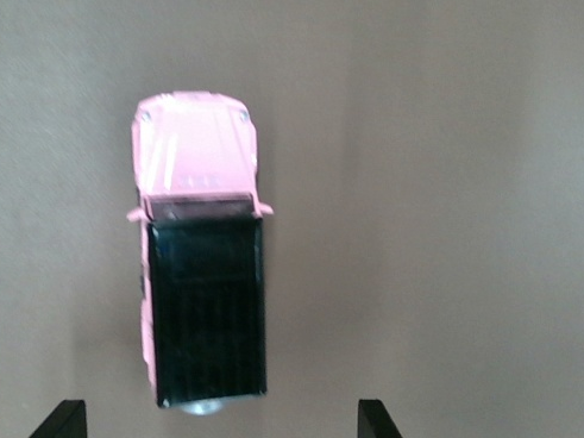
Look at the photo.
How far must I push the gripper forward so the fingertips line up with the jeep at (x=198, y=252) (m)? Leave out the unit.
0.006
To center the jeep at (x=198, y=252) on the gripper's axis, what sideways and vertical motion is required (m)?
0.009 to the left, 0.055 up
